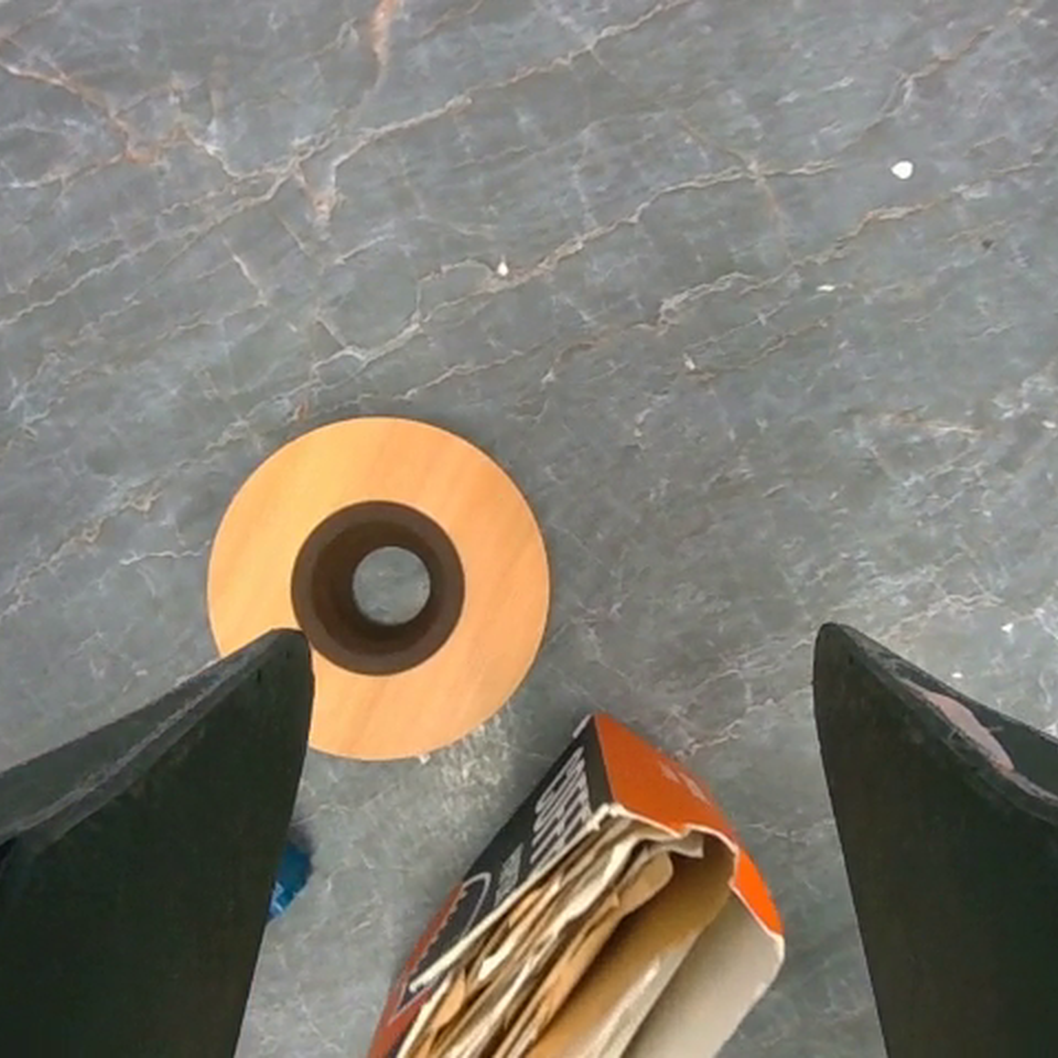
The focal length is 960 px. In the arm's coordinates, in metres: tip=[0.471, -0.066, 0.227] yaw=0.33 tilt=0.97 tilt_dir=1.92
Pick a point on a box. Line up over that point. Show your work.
Box: at (598, 953)
Spot straight below the gripper: (577, 631)
Error right in the picture ~ 0.007 m
Error up in the picture ~ -0.079 m
Picture right, in the arm's axes = (cos(yaw), sin(yaw)) = (cos(0.33), sin(0.33)) = (0.946, 0.324)
Picture up, in the arm's axes = (-sin(yaw), cos(yaw)) = (-0.324, 0.946)
Move = error right * picture right + error up * picture up = 0.007 * (0.946, 0.324) + (-0.079) * (-0.324, 0.946) = (0.032, -0.072) m
Goal = tip + move = (0.471, -0.066) + (0.032, -0.072) = (0.503, -0.138) m
Distance to move = sqrt(0.032**2 + (-0.072)**2) = 0.079 m
Already lined up (within 0.02 m)? 0.079 >= 0.02, so no
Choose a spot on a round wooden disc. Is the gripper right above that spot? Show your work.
Round wooden disc: at (378, 483)
Spot straight below the gripper: (577, 631)
Error right in the picture ~ -0.069 m
Error up in the picture ~ 0.052 m
Picture right, in the arm's axes = (cos(yaw), sin(yaw)) = (cos(0.33), sin(0.33)) = (0.946, 0.324)
Picture up, in the arm's axes = (-sin(yaw), cos(yaw)) = (-0.324, 0.946)
Move = error right * picture right + error up * picture up = -0.069 * (0.946, 0.324) + 0.052 * (-0.324, 0.946) = (-0.082, 0.027) m
Goal = tip + move = (0.471, -0.066) + (-0.082, 0.027) = (0.389, -0.039) m
Distance to move = sqrt((-0.082)**2 + 0.027**2) = 0.086 m
Lined up (within 0.02 m)? 0.086 >= 0.02, so no
